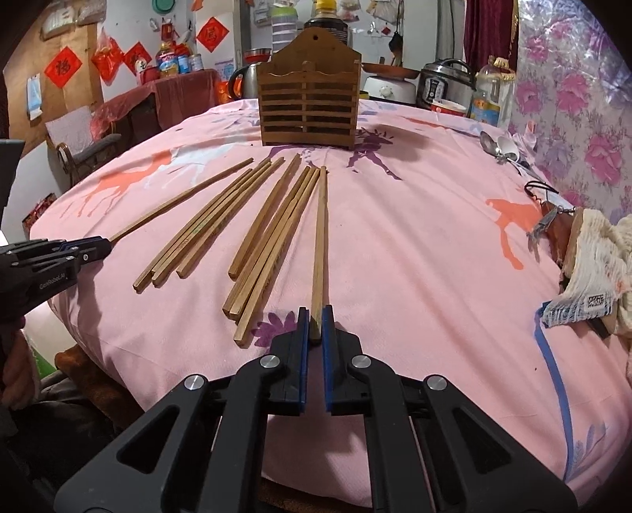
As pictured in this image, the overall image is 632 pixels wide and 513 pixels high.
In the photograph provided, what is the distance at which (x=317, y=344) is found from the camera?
0.116 meters

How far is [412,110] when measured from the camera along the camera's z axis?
1.909 ft

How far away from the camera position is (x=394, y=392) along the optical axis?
0.062m

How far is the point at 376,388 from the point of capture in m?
0.065

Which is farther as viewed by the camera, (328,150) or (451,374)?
(328,150)

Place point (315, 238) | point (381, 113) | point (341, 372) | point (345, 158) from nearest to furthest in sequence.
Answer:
point (341, 372) < point (315, 238) < point (345, 158) < point (381, 113)

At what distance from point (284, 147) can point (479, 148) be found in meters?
0.392

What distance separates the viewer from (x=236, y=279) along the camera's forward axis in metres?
0.152

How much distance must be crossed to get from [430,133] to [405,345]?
47.6 centimetres

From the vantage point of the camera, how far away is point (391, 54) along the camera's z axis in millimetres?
1706

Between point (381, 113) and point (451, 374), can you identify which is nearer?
point (451, 374)

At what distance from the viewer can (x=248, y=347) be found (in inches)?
4.52

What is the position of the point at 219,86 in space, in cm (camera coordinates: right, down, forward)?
(-89.4, -153.5, 172.5)

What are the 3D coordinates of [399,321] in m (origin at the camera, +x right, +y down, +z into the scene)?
(0.046, 0.038, 0.125)

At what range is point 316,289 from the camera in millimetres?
143

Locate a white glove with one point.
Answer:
(593, 272)

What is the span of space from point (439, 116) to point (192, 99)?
1895 millimetres

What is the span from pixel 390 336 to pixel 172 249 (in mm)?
169
